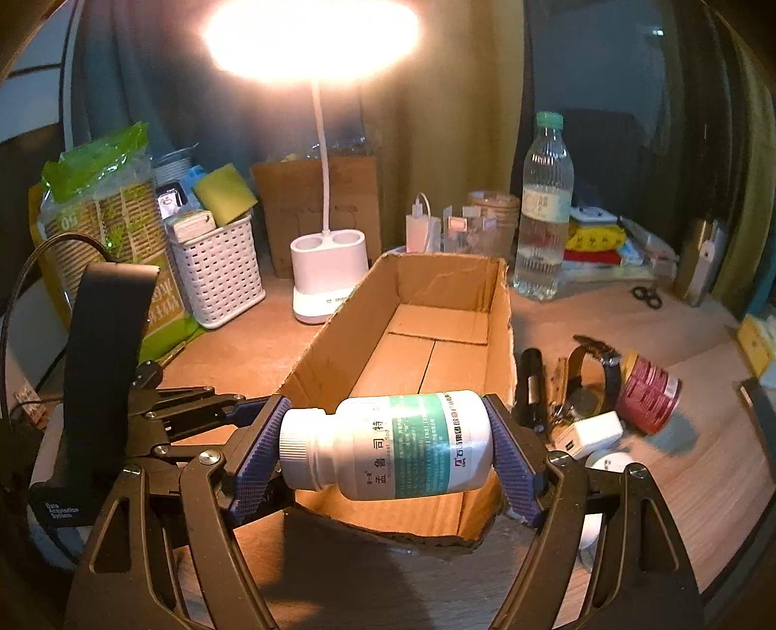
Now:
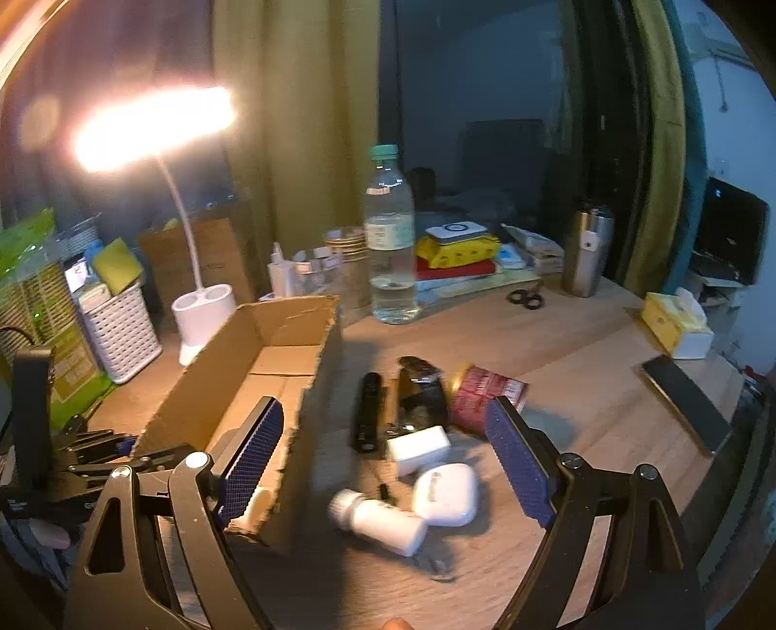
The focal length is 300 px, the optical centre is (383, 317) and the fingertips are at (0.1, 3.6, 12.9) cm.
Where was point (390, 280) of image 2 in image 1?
[539, 253]
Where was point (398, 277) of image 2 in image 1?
[549, 252]
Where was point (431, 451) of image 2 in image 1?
[607, 438]
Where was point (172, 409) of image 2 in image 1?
[310, 367]
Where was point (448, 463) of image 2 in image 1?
[615, 451]
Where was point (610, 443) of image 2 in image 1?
[716, 454]
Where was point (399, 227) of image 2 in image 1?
[562, 200]
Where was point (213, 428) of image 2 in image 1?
[346, 394]
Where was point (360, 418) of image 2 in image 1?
[530, 396]
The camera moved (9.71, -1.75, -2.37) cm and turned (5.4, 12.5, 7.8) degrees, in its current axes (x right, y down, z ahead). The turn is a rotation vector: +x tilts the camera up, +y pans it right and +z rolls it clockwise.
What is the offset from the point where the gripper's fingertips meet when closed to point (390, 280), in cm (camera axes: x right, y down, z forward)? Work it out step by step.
In image 1: (539, 253)
Lens distortion: too large to triangulate
Estimated depth ≈ 38.0 cm
Right of the camera = (x − centre x) × depth / focal length = (390 − 383) × 38.0 / 300 = 0.9 cm
Down from the camera = (y − centre y) × depth / focal length = (280 − 317) × 38.0 / 300 = -4.7 cm
From the fingertips = (right, down, depth) − fingertips = (0.9, -4.7, 38.0) − (0.1, 3.6, 12.9) = (0.8, -8.3, 25.1) cm
Between the fingers? no
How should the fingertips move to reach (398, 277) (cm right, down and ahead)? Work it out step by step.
In image 1: (549, 252)
Lens distortion: too large to triangulate
Estimated depth ≈ 37.7 cm
Right of the camera = (x − centre x) × depth / focal length = (398 − 383) × 37.7 / 300 = 1.9 cm
Down from the camera = (y − centre y) × depth / focal length = (277 − 317) × 37.7 / 300 = -5.0 cm
From the fingertips = (right, down, depth) − fingertips = (1.9, -5.0, 37.7) − (0.1, 3.6, 12.9) = (1.8, -8.6, 24.8) cm
Between the fingers? no
